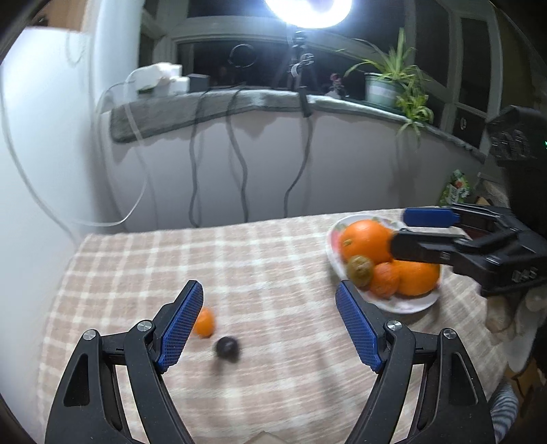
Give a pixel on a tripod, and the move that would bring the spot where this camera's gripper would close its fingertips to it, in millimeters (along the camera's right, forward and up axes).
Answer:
(299, 68), offset (70, 253, 402)

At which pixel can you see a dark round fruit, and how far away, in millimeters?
(227, 348), 162 millimeters

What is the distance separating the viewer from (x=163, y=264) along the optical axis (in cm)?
25.0

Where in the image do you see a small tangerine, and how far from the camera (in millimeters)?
(205, 323), 180 millimeters

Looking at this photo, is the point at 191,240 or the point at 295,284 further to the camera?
the point at 191,240

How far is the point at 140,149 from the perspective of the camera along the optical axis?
1.201ft

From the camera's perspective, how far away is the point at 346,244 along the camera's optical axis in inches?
9.13

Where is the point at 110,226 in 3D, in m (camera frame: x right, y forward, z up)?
(-0.382, 0.401, 0.000)

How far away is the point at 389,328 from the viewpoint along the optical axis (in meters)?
0.070

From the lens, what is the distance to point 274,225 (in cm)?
33.2

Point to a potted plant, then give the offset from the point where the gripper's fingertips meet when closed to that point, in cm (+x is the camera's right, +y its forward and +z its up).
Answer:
[389,81], offset (34.9, 29.5, 45.6)

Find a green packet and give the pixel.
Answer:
(455, 188)

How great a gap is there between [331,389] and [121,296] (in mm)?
252

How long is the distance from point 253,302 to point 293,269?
70 mm

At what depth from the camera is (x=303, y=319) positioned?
0.207 metres

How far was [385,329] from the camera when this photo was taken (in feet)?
0.233

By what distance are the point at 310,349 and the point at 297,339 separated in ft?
0.056

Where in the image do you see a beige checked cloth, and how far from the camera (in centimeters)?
(260, 260), 27.2 centimeters

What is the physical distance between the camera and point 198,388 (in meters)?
0.138

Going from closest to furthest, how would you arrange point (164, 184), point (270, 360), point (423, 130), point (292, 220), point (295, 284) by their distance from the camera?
point (270, 360), point (295, 284), point (292, 220), point (164, 184), point (423, 130)

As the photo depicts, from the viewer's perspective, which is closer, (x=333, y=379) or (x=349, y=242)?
(x=333, y=379)

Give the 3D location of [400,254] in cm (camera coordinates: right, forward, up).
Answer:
(8.3, 11.4, -1.8)

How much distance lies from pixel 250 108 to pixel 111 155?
322 mm
